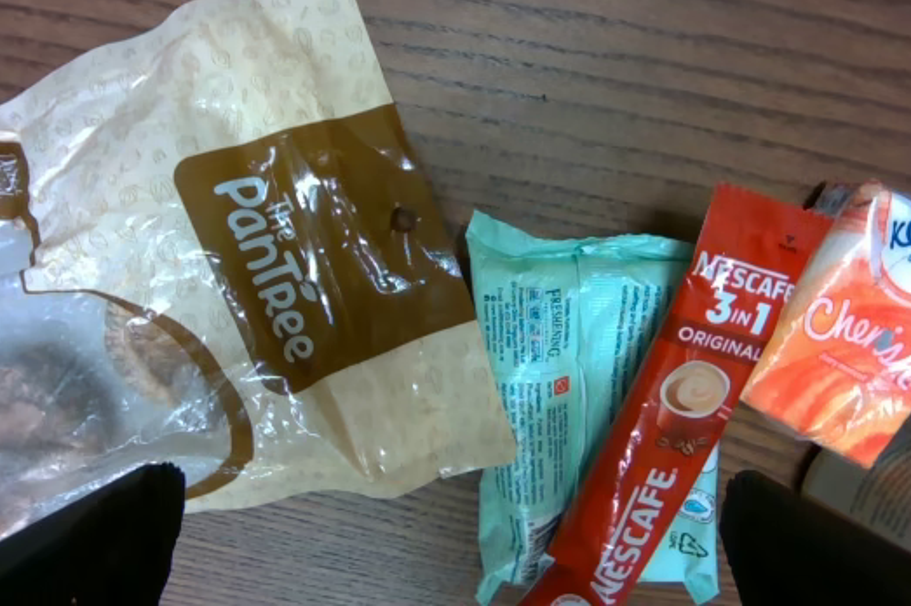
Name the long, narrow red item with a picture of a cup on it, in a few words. A Nescafé 3in1 coffee sachet
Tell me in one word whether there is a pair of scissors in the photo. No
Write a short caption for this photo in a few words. Assorted packets on a wooden surface
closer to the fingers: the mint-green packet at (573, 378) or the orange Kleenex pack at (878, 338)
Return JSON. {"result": "mint-green packet"}
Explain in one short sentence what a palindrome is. A palindrome is a word or phrase that reads the same forwards and backwards.
